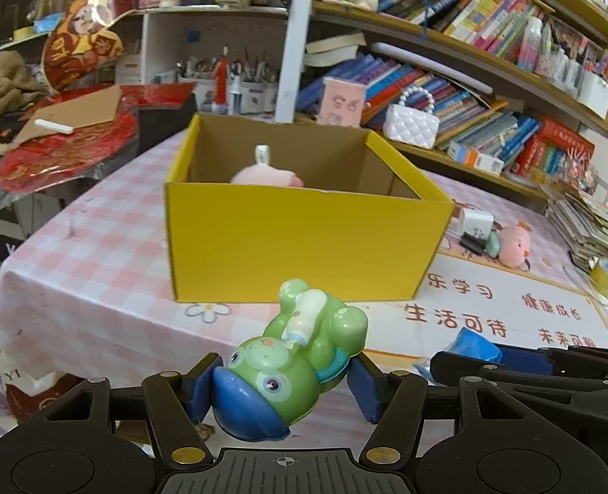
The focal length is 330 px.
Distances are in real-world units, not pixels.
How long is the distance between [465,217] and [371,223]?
0.901 ft

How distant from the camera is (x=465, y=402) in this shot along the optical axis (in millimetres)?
76

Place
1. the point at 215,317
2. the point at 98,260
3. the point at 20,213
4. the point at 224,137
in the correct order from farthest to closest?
the point at 20,213
the point at 224,137
the point at 98,260
the point at 215,317

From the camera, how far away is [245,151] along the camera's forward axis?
0.416 metres

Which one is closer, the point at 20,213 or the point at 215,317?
the point at 215,317

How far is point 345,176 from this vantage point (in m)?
0.462

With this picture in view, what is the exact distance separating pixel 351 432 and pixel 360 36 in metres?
0.767

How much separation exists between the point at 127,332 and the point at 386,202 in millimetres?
250

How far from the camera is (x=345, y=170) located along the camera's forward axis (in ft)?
1.496

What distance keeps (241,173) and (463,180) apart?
2.140ft

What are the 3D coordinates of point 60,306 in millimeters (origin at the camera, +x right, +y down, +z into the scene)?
(-244, 55, 266)

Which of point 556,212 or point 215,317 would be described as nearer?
point 215,317

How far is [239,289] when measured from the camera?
0.918 ft

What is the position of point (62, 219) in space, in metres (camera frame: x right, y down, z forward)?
(-0.308, -0.043, 0.347)

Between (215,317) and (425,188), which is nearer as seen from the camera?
(215,317)

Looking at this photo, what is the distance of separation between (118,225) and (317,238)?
0.250 meters

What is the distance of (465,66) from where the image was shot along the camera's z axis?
690 mm

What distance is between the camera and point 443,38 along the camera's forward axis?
1.874 feet

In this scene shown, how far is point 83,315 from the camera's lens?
0.265 m

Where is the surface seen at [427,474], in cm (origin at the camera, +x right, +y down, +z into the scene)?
(2.4, 4.2, 4.9)

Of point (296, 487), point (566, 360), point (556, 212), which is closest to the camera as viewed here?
point (296, 487)

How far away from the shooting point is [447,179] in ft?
2.344

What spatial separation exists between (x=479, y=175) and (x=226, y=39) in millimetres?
823
